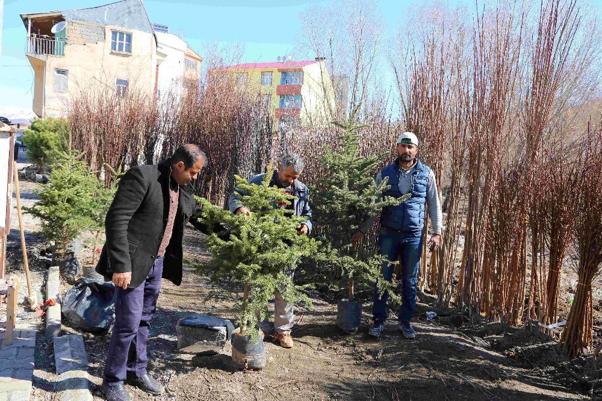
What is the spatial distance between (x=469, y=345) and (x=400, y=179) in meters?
1.74

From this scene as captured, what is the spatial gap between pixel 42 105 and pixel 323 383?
101ft

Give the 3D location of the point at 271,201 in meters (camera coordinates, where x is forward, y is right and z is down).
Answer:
(3.56, -0.23, 0.01)

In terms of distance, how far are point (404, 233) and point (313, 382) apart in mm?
1694

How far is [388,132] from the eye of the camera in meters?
6.66

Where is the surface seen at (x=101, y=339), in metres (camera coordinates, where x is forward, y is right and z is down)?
(4.06, -1.73, 1.21)

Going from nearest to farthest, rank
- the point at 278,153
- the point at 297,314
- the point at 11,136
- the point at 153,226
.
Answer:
the point at 153,226
the point at 11,136
the point at 297,314
the point at 278,153

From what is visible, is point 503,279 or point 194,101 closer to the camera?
point 503,279

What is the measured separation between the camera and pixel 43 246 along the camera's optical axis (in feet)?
21.1

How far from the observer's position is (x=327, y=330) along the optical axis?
15.6 ft

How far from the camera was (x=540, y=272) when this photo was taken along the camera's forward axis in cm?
454

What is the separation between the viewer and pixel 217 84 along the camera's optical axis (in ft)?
35.3

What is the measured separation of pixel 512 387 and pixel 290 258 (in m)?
2.09

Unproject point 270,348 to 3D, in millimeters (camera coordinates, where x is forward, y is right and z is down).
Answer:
(4188, -272, 1322)

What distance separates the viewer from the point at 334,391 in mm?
3561

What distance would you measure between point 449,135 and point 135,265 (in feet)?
14.3

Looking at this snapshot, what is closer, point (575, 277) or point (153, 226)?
point (153, 226)

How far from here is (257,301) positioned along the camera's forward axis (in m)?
3.43

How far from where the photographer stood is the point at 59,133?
15.3 m

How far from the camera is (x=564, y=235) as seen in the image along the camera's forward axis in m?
4.29

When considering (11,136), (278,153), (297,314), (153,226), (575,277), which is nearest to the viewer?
(153,226)

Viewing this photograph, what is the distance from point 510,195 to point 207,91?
24.2 feet
